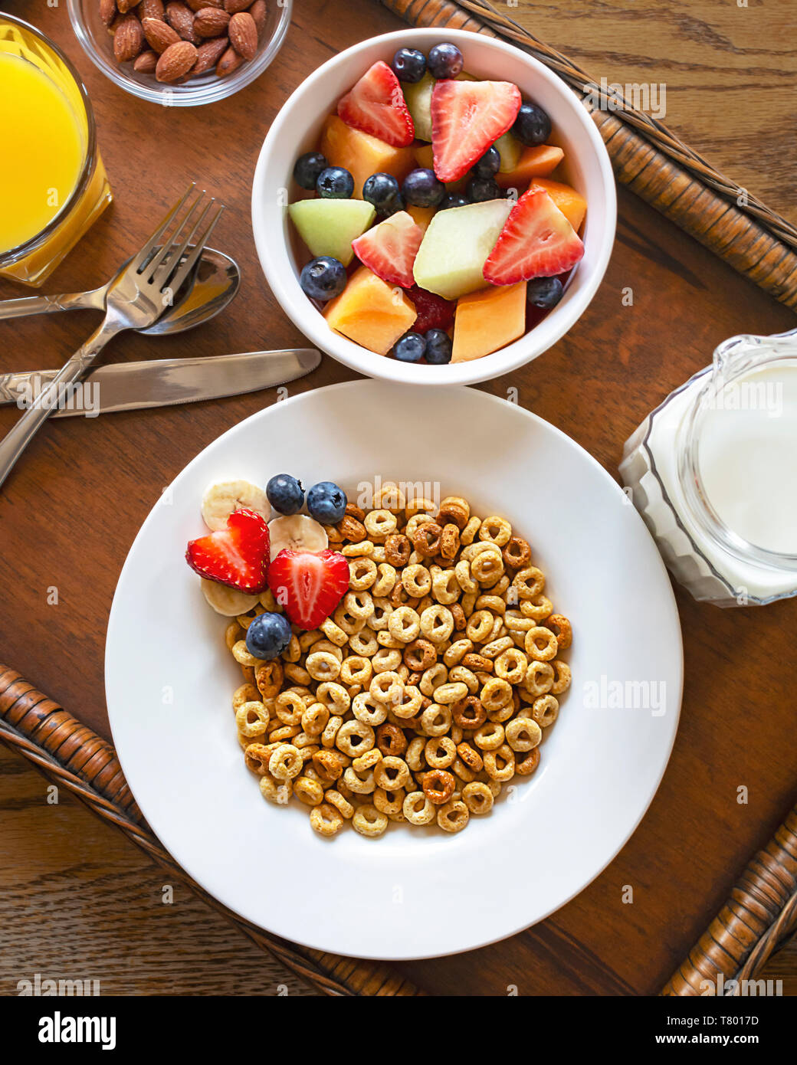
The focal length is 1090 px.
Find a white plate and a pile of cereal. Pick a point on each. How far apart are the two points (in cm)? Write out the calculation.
White plate: pixel (404, 862), depth ≈ 44.9 cm
Pile of cereal: pixel (408, 672), depth ≈ 45.9 cm
Gap in the image plane ≈ 7.7 cm
Depth gap = 45.9 − 44.9 = 1.0 cm
Total distance = √(gap in the image plane² + depth gap²) = √(7.7² + 1.0²) = 7.8 cm
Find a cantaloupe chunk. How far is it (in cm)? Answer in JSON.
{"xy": [371, 311], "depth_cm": 43.3}
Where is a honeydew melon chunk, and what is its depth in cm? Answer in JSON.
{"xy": [459, 247], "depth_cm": 42.8}
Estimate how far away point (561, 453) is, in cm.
44.7
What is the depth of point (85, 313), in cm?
47.8
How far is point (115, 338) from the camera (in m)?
0.476
